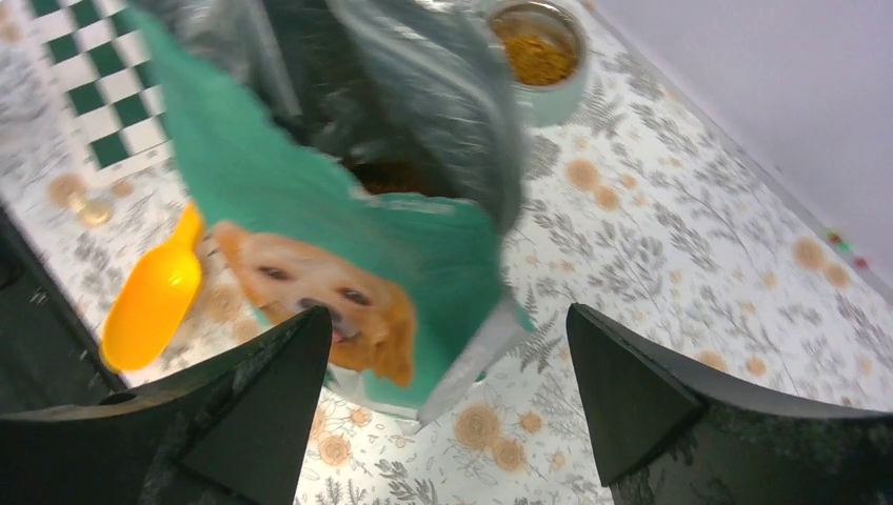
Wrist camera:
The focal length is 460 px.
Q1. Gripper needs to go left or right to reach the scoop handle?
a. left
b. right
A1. a

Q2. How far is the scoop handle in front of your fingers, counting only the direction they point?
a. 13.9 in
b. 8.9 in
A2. b

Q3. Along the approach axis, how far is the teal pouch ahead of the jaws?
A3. 0.6 in.

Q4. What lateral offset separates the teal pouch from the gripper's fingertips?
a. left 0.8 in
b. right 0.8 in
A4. a

